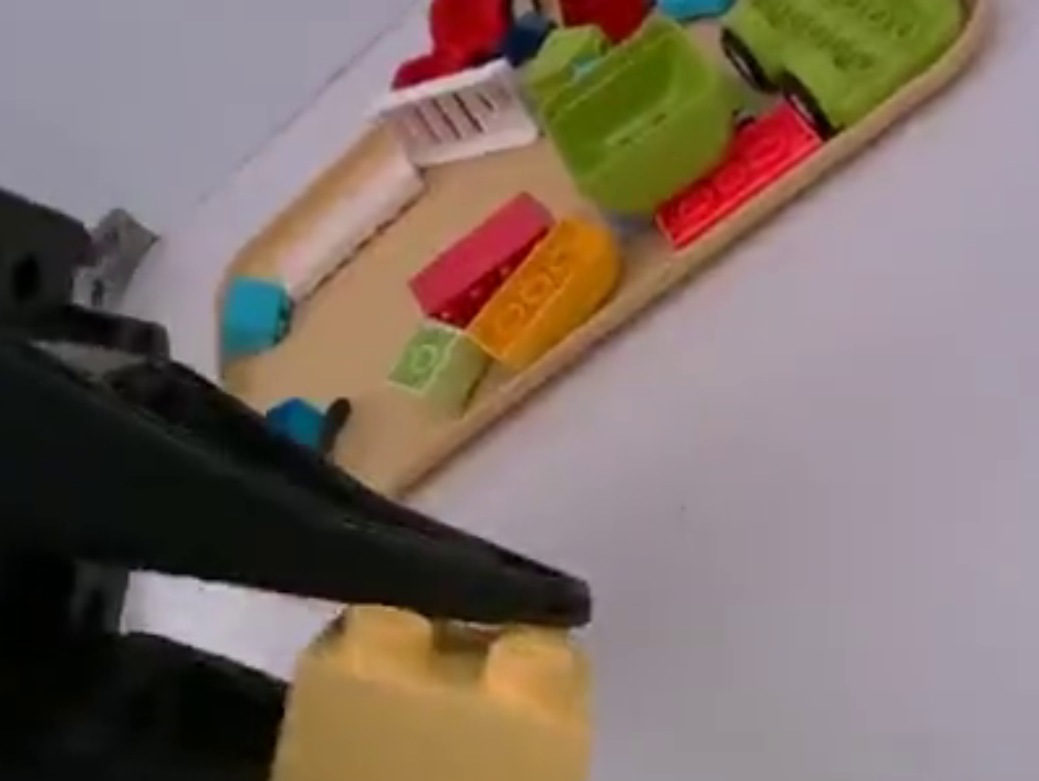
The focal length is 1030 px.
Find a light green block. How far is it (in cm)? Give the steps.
Pixel: (437, 369)
Edges: (420, 400), (462, 333)
Size in the image = √((462 − 420)² + (400 − 333)²) = 79 px
Actual size ≈ 3.2 cm
Distance = focal length × actual size / size in the image = 1030 × 3.2 / 79 = 41.7 cm
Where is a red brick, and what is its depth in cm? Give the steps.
Pixel: (740, 171)
Edges: (661, 225), (809, 117)
Size in the image = √((809 − 661)² + (225 − 117)²) = 183 px
Actual size ≈ 6.5 cm
Distance = focal length × actual size / size in the image = 1030 × 6.5 / 183 = 36.6 cm
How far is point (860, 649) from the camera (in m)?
0.284
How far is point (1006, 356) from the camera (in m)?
0.299
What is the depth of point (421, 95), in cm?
50.9
